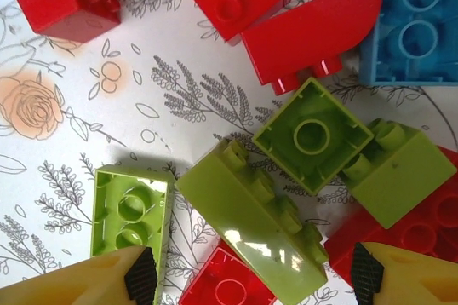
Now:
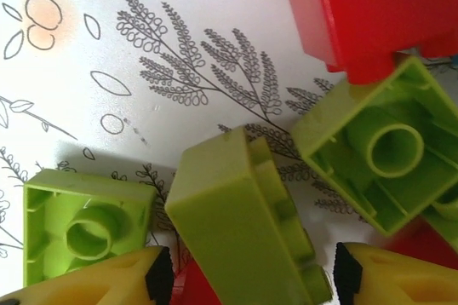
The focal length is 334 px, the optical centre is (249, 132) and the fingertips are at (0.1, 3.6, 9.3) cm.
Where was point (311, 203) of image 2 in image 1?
[280, 187]
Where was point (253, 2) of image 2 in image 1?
[229, 56]
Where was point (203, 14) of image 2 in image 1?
[200, 65]
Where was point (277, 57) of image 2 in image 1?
[247, 88]
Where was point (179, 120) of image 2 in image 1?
[188, 132]
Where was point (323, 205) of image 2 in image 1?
[289, 190]
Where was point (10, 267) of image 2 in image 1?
[82, 238]
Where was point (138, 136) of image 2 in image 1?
[163, 143]
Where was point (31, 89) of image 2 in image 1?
[102, 117]
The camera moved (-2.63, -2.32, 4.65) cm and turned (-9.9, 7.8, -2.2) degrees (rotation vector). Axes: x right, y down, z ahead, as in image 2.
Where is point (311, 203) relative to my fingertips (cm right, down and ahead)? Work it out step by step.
In image 1: (280, 187)
Lens distortion: small
With the camera's turn undone = (280, 187) rotated by (9.9, -7.8, 2.2) degrees = (233, 129)
Shift in x = 233 - 311 = -78 px
Pixels from centre = 233 - 249 = -16 px
Depth = (focal length · move right - pixels from centre · move ahead) / shift = (334 · (-2.63) - (-16) · 4.65) / (-78) = (-878.42 - (-74.4)) / (-78) = -804.02 / (-78) = 10.3 cm
Right of the camera = (x - centre x) · depth / focal length = (311 - 249) · 10.3 / 334 = 1.9 cm
Down from the camera = (y - centre y) · depth / focal length = (203 - 132) · 10.3 / 334 = 2.2 cm
Offset = (right, down, depth) - fingertips = (1.9, 2.2, 10.3) - (0.1, 3.6, 9.3) = (1.8, -1.4, 1.0) cm
Between the fingers? maybe
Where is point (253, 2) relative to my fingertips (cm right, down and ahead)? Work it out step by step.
In image 1: (229, 56)
Lens distortion: small
With the camera's turn undone = (229, 56) rotated by (9.9, -7.8, 2.2) degrees = (184, -12)
Shift in x = 184 - 253 = -69 px
Pixels from centre = 184 - 249 = -65 px
Depth = (focal length · move right - pixels from centre · move ahead) / shift = (334 · (-2.63) - (-65) · 4.65) / (-69) = (-878.42 - (-302.25)) / (-69) = -576.17 / (-69) = 8.4 cm
Right of the camera = (x - centre x) · depth / focal length = (253 - 249) · 8.4 / 334 = 0.1 cm
Down from the camera = (y - centre y) · depth / focal length = (2 - 132) · 8.4 / 334 = -3.3 cm
Offset = (right, down, depth) - fingertips = (0.1, -3.3, 8.4) - (0.1, 3.6, 9.3) = (0.0, -6.9, -0.9) cm
Between the fingers? no
